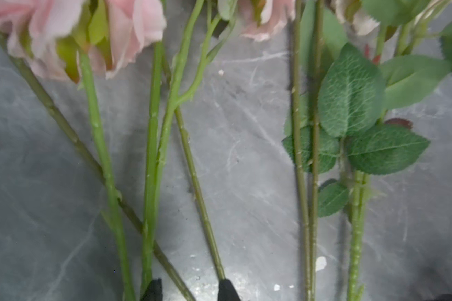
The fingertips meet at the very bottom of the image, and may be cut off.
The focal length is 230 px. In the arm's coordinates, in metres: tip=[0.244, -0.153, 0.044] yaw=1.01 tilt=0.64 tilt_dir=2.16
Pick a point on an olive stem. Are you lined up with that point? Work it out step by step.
Olive stem: at (75, 142)
Spot straight below the gripper: (189, 295)
Offset right in the image ≈ -0.050 m
Offset up in the image ≈ 0.062 m
Image right, in the arm's axes = (cos(yaw), sin(yaw)) = (cos(1.01), sin(1.01)) = (0.532, 0.847)
Image up, in the arm's axes = (-sin(yaw), cos(yaw)) = (-0.847, 0.532)
Move = offset right × image right + offset up × image up = -0.050 × (0.532, 0.847) + 0.062 × (-0.847, 0.532) = (-0.079, -0.009) m
Target = tip + move = (0.244, -0.153) + (-0.079, -0.009) = (0.165, -0.162) m
Distance to move = √((-0.079)² + (-0.009)²) = 0.080 m
Lined up (within 0.02 m)? 0.080 ≥ 0.02, so no
